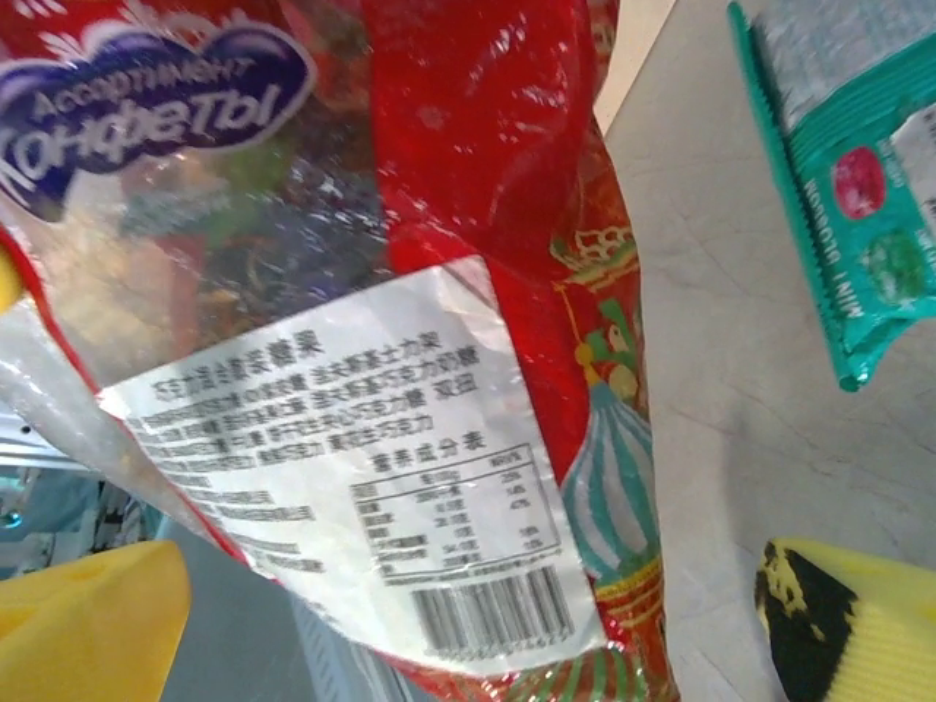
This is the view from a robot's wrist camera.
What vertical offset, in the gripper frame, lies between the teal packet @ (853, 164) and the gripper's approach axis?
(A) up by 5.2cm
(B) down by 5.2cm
A
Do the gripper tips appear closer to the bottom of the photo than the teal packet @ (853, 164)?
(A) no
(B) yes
B
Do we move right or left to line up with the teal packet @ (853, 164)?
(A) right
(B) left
A
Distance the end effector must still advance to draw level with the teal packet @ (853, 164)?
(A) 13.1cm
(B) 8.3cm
B
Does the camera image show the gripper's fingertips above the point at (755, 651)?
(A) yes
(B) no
A
